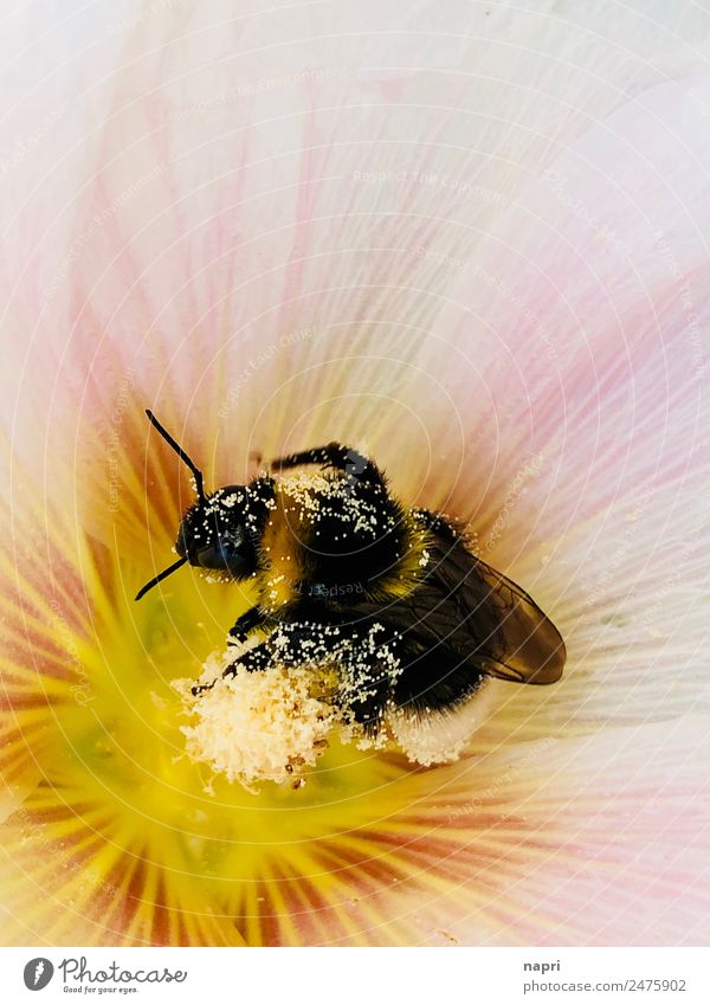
Next: overall length of the bumblebee at (360, 585). [centimeters] Tell me briefly. Maybe 2.0 centimetres.
